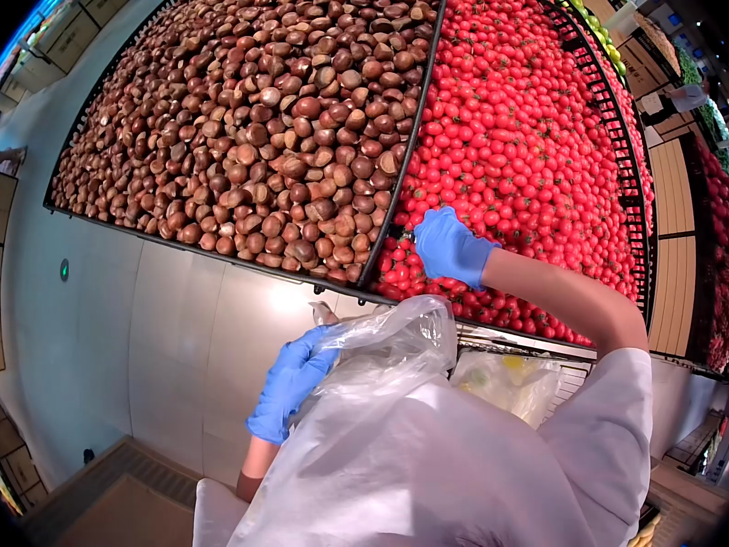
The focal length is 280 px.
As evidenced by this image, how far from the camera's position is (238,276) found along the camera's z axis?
1.367 metres

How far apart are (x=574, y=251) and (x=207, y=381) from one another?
163.1cm

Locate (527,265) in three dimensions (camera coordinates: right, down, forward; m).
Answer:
(0.171, -0.009, 0.259)

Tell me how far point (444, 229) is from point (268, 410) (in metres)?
0.307

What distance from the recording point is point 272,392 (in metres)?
0.285

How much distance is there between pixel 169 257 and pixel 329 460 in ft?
4.870

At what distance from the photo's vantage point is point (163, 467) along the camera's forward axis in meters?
1.061

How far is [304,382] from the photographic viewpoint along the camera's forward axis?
0.953 ft

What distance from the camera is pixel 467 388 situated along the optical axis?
0.705 meters

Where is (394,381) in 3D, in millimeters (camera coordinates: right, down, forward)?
(41, 148, 365)

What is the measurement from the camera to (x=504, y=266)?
274 millimetres

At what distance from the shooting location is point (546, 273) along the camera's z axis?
0.820ft

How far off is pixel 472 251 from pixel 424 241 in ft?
0.285

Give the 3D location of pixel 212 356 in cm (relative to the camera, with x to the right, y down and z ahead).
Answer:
(-80.6, 43.5, 128.3)

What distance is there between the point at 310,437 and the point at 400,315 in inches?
6.85

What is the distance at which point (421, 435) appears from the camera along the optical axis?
0.778 ft

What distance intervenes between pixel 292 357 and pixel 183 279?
1.312 m

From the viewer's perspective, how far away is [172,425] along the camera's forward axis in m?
1.156
